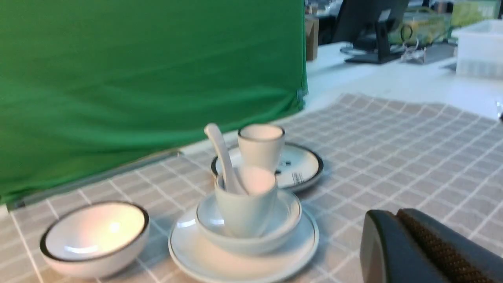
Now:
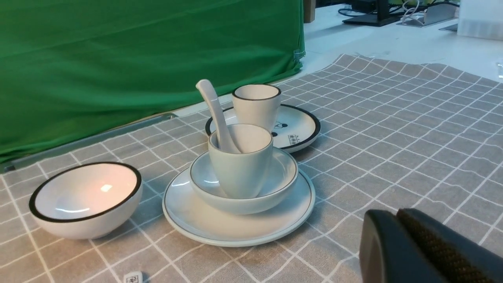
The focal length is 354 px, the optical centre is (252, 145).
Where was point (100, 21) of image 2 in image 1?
[113, 66]
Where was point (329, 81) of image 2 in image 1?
[331, 120]
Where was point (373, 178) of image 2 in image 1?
hidden
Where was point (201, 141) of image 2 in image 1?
[206, 179]
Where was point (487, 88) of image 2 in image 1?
[486, 127]
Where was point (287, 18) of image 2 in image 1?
[290, 60]
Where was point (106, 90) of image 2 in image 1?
[116, 129]
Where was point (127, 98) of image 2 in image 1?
[136, 137]
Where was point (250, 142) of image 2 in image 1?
[255, 184]
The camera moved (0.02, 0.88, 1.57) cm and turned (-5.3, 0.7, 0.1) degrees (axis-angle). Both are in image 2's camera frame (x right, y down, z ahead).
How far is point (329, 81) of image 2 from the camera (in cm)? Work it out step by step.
In image 1: (331, 120)
Lens distortion: small
Without the rotation = (331, 120) rotated by (5.3, -0.7, -0.1) degrees = (327, 87)
Shift in y = 87 − 81 = 6 px, too small to triangulate
Estimated depth ≈ 83.9 cm
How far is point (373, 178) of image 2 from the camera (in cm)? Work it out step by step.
In image 1: hidden, so can't triangulate
Estimated depth ≈ 47.9 cm
